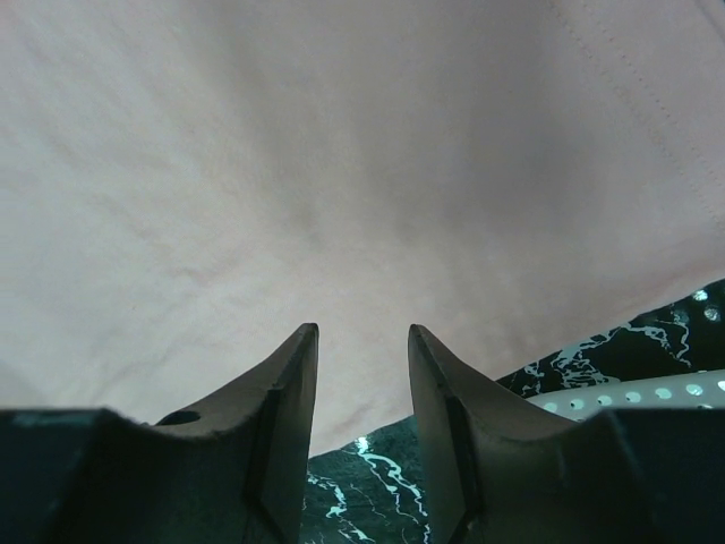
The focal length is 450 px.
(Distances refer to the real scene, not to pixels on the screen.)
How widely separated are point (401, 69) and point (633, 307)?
0.132 metres

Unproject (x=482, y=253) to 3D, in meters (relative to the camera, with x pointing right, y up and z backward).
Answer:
(0.045, 0.009, -0.174)

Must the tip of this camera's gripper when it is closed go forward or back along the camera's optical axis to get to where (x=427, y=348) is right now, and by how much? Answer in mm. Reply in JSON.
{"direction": "back", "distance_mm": 32}

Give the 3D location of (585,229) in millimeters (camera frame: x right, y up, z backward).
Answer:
(80, 17, -162)

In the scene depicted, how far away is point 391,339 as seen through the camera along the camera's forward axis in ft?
0.683

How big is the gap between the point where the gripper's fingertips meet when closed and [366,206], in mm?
49

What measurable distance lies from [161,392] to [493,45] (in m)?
0.244

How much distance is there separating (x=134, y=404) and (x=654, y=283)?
0.927 ft

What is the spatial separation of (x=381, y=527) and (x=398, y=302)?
22.2 centimetres

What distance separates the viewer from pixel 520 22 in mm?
125

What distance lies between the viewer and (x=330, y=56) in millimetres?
137

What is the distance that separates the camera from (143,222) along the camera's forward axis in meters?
0.185

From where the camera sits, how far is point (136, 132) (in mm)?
161

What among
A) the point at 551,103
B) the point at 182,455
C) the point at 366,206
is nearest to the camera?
the point at 182,455

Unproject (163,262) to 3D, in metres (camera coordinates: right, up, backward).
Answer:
(-0.091, 0.006, -0.197)

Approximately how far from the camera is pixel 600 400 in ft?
0.614

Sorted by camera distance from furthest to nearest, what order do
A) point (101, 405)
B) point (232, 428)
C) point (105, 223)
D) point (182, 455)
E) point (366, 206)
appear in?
1. point (101, 405)
2. point (105, 223)
3. point (366, 206)
4. point (232, 428)
5. point (182, 455)

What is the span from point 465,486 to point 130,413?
0.886 feet

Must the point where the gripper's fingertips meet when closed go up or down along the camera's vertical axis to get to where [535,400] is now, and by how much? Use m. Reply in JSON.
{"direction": "down", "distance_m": 0.038}

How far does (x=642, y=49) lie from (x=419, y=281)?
10.7cm

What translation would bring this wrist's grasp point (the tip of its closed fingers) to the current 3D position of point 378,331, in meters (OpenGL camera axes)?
(0.007, -0.006, -0.057)

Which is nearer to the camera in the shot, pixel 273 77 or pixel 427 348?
pixel 427 348

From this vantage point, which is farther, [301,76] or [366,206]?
[366,206]

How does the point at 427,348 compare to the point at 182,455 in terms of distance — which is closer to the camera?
the point at 182,455

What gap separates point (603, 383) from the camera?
20.7 cm

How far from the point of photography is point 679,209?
0.501 ft

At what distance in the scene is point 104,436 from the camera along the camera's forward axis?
0.035m
